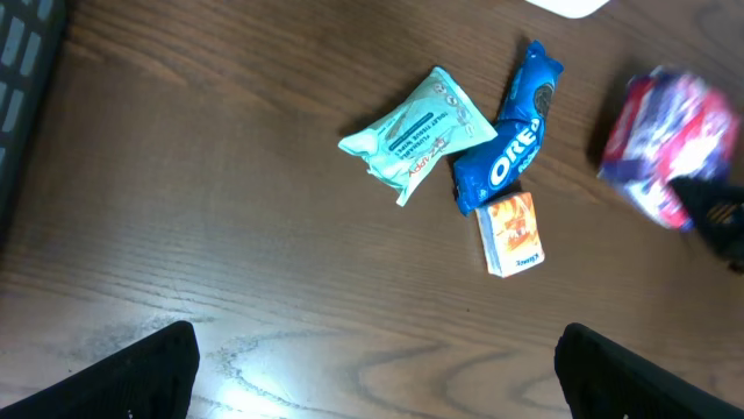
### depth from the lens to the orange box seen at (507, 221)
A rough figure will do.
About 0.36 m

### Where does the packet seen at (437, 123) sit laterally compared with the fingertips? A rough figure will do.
Right 0.05 m

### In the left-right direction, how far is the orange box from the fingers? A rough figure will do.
Right 0.13 m

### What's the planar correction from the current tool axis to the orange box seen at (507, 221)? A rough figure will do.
Right 0.13 m, down 0.10 m

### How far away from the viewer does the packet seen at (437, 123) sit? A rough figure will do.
About 0.32 m

